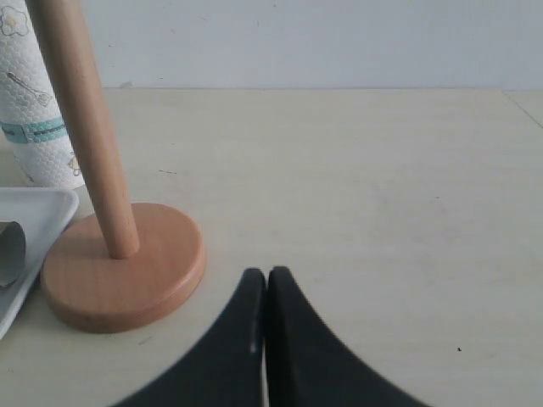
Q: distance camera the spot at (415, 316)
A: 0.31 m
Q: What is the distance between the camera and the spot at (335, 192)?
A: 0.44 m
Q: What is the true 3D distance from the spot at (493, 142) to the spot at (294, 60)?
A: 0.30 m
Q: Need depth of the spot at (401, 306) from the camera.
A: 0.32 m
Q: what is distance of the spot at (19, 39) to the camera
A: 0.36 m
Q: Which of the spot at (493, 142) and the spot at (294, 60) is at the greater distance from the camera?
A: the spot at (294, 60)
